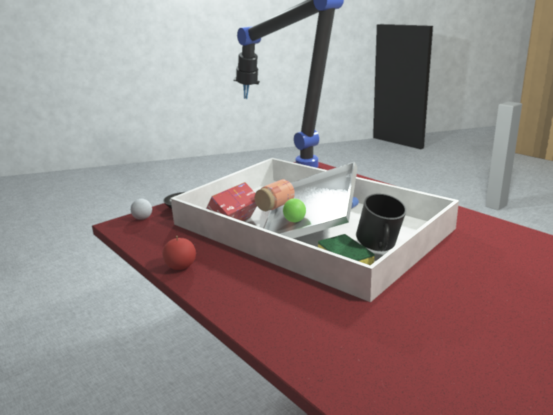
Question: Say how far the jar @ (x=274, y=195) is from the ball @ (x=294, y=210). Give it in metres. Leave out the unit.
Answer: 0.09

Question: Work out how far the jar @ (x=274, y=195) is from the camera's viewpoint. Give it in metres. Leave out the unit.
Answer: 1.27

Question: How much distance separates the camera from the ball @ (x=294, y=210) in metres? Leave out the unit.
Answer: 1.20

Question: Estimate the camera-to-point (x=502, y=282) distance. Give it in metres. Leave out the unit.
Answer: 1.03

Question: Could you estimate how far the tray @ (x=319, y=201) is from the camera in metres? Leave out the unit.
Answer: 1.27

